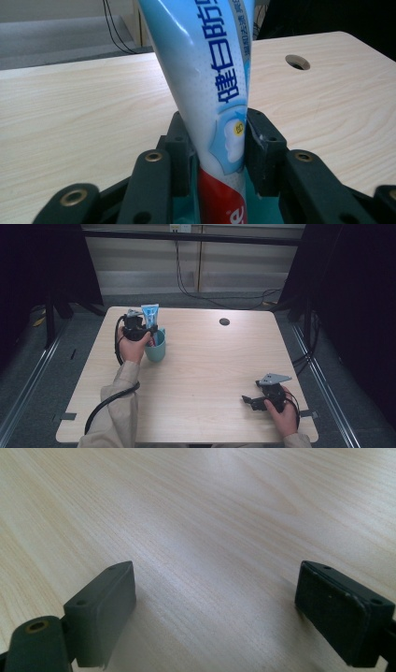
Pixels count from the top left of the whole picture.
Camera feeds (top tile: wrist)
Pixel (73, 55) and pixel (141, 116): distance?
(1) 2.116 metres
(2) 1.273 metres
2
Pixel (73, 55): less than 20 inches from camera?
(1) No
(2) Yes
1
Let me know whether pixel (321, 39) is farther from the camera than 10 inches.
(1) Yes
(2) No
1
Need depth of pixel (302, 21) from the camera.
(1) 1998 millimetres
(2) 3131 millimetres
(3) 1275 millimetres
3
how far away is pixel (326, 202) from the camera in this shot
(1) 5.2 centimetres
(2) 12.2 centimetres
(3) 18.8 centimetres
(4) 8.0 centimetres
1
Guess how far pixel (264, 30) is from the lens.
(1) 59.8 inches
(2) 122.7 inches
1
